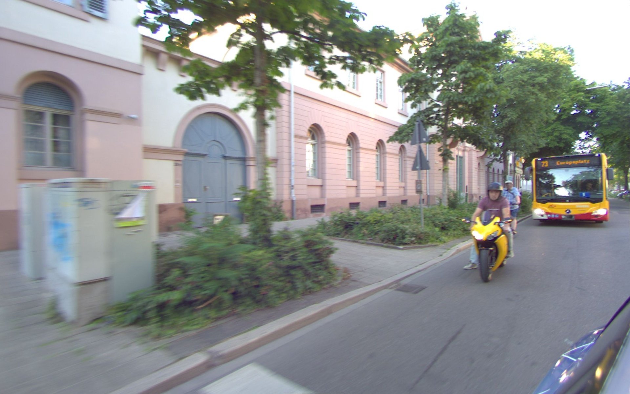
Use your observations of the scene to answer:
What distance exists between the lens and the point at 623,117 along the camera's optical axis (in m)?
29.1

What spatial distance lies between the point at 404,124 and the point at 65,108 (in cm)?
1058

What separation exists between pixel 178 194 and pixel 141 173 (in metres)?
1.26

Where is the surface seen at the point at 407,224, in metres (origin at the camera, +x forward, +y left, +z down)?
(9.30, -2.76, 0.84)

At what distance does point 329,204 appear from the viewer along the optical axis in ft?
50.8

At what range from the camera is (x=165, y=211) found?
997cm

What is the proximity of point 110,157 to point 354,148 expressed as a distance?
1215 centimetres

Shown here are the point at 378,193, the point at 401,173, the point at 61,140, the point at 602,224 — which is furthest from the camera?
the point at 401,173

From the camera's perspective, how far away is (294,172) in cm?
1384

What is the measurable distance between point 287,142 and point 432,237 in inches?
276

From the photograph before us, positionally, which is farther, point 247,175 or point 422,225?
point 247,175

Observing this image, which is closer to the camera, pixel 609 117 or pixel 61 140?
pixel 61 140

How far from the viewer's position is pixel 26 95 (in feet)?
24.8

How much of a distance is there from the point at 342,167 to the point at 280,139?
4277mm

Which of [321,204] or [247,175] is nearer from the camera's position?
[247,175]

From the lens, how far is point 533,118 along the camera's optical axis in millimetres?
18867

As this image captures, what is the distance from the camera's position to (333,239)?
954cm

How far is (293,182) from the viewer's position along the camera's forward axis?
13.6 m

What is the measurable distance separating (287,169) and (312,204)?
2.14 m

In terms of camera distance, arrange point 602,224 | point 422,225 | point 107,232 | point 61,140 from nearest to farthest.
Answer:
point 107,232 < point 61,140 < point 422,225 < point 602,224

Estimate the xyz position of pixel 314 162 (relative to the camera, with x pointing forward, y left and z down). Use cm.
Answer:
(1555, -16, -142)

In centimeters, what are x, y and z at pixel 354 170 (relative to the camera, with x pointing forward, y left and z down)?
(1789, -239, -120)

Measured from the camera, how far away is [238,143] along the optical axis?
12.3 metres
